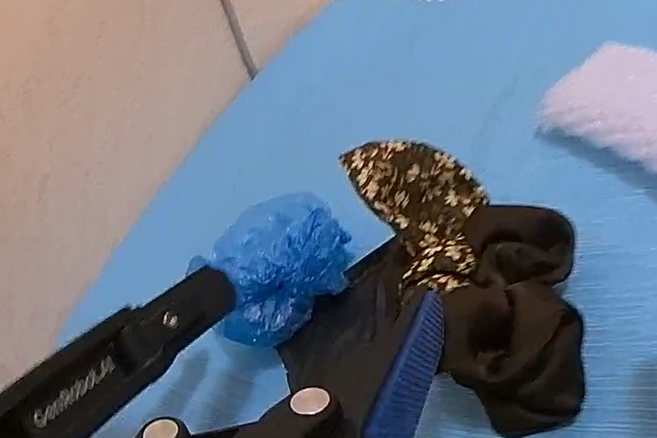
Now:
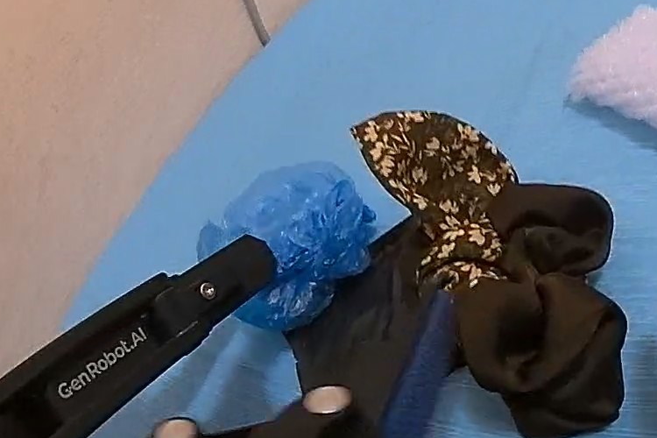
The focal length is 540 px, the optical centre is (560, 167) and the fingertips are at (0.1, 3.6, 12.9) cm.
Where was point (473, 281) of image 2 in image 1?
[449, 291]
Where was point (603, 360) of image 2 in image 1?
[565, 359]
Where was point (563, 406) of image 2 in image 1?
[530, 400]
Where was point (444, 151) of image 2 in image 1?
[423, 177]
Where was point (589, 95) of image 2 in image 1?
[558, 127]
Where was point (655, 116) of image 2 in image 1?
[616, 144]
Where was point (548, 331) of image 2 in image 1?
[514, 333]
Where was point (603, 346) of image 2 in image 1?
[564, 347]
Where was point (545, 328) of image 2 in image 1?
[512, 330]
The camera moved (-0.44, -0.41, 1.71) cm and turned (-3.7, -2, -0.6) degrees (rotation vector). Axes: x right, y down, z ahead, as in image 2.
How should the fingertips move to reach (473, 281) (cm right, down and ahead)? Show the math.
In image 1: (449, 291)
Lens distortion: small
Corrected for the turn = (449, 291) rotated by (3.7, 2, 0.6) degrees = (469, 253)
Parallax in y = 253 - 281 = -28 px
Pixels from centre = 253 - 167 = 86 px
Depth = (focal length * move down - pixels from centre * move ahead) / parallax = (540 * (-0.41) - 86 * 1.71) / (-28) = (-221.4 - 147.06) / (-28) = -368.46 / (-28) = 13.2 cm
Right of the camera = (x - centre x) * depth / focal length = (473 - 560) * 13.2 / 540 = -2.1 cm
Down from the camera = (y - centre y) * depth / focal length = (281 - 167) * 13.2 / 540 = 2.8 cm
From the fingertips = (right, down, depth) - fingertips = (-2.1, 2.8, 13.2) - (0.1, 3.6, 12.9) = (-2.2, -0.8, 0.3) cm
If I closed now, would that point be between the fingertips? maybe
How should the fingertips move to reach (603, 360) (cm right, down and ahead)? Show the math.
In image 1: (565, 359)
Lens distortion: small
Corrected for the turn = (565, 359) rotated by (3.7, 2, 0.6) degrees = (582, 321)
Parallax in y = 321 - 360 = -39 px
Pixels from centre = 321 - 167 = 154 px
Depth = (focal length * move down - pixels from centre * move ahead) / parallax = (540 * (-0.41) - 154 * 1.71) / (-39) = (-221.4 - 263.34) / (-39) = -484.74 / (-39) = 12.4 cm
Right of the camera ≈ 1.0 cm
Down from the camera ≈ 4.6 cm
From the fingertips = (right, down, depth) - fingertips = (1.0, 4.6, 12.4) - (0.1, 3.6, 12.9) = (0.9, 1.0, -0.5) cm
If I closed now, would that point be between the fingertips? yes
